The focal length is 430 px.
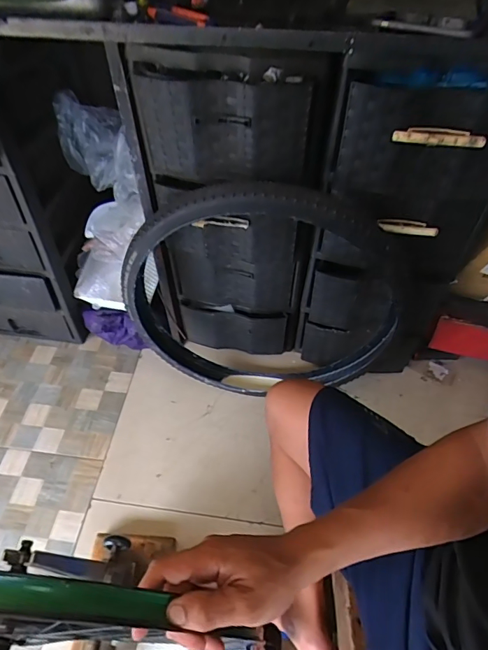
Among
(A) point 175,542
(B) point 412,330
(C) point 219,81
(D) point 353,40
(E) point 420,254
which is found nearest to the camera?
(D) point 353,40

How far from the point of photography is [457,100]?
66.4 centimetres

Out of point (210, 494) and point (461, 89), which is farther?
point (210, 494)

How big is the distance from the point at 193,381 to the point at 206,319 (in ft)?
0.61

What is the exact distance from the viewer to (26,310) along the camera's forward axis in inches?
50.64

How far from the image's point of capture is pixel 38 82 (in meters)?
1.09

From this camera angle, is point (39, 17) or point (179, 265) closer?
point (39, 17)

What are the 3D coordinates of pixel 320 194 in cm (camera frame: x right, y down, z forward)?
(13.8, -23.5, 78.2)

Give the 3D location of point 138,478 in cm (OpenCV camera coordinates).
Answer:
(-26.9, 39.3, 111.0)

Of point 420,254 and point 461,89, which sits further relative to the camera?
point 420,254

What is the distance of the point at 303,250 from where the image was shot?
1000mm

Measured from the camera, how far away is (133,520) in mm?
1043

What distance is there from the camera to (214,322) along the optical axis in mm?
1234

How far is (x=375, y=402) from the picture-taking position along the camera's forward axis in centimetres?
123.8

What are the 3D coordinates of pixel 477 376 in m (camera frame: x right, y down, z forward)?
(0.675, 0.149, 1.255)

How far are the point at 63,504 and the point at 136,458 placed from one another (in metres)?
0.20

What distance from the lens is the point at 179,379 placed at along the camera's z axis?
128.8 centimetres

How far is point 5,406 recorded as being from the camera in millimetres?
1236

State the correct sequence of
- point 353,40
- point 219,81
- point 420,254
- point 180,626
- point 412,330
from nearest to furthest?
point 180,626
point 353,40
point 219,81
point 420,254
point 412,330

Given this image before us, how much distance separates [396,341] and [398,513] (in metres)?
0.73

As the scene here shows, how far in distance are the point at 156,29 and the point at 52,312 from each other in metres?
0.85

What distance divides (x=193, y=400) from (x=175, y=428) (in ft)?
0.31

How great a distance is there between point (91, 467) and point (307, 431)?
2.220 feet
